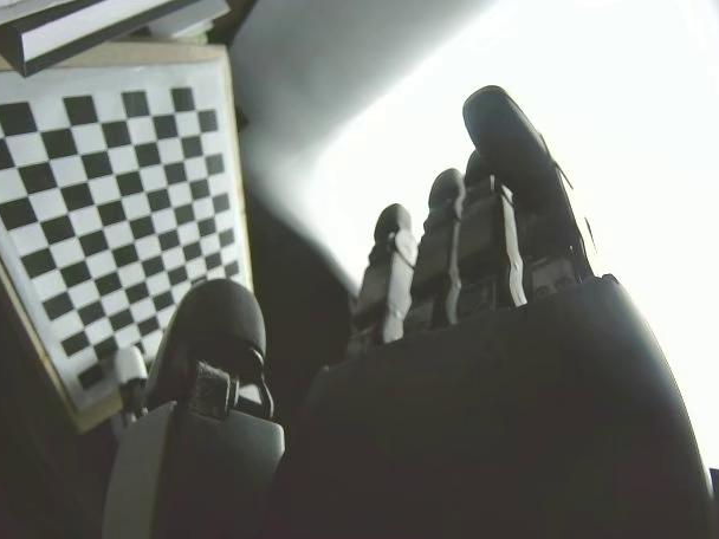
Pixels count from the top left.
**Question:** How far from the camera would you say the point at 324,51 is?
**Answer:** 18.5in

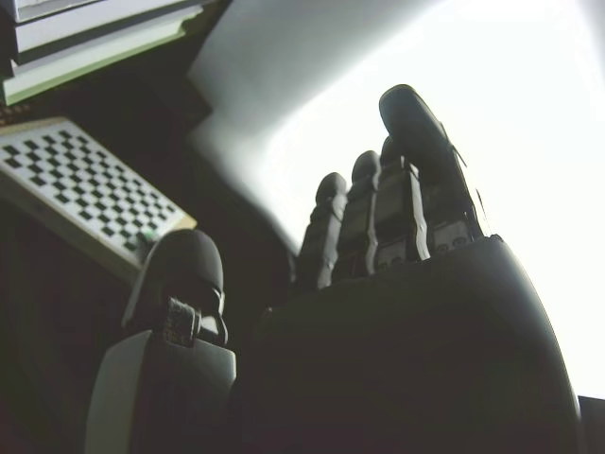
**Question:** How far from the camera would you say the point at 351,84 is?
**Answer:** 17.2in

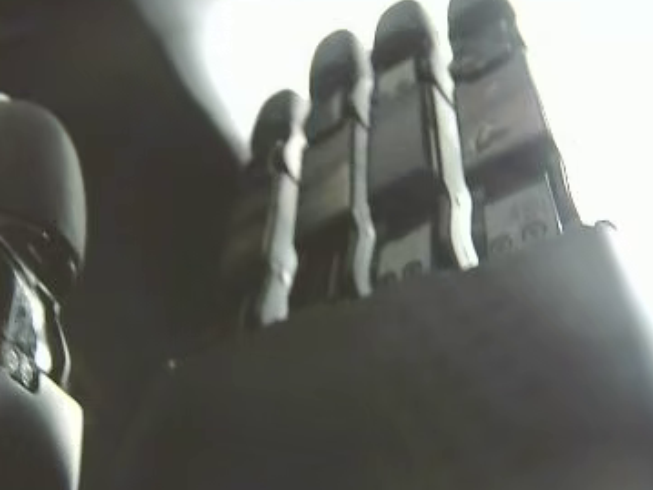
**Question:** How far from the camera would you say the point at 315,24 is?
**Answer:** 20.5in

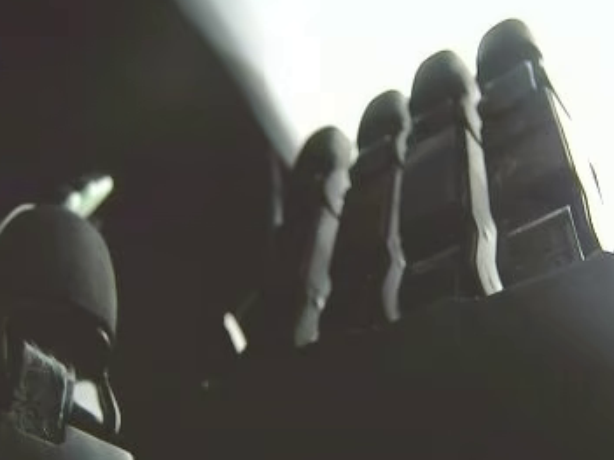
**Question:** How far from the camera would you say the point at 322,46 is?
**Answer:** 23.8in

